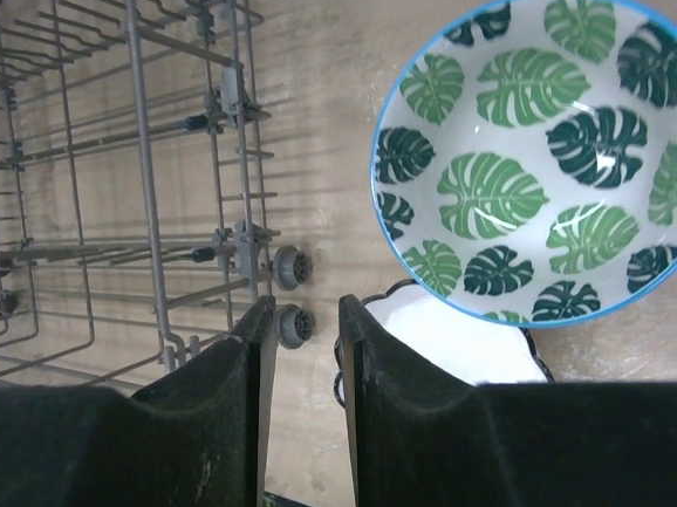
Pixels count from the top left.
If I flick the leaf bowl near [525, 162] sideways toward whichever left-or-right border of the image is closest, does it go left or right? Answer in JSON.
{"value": "right"}

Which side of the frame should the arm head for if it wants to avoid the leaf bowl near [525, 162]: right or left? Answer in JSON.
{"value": "left"}

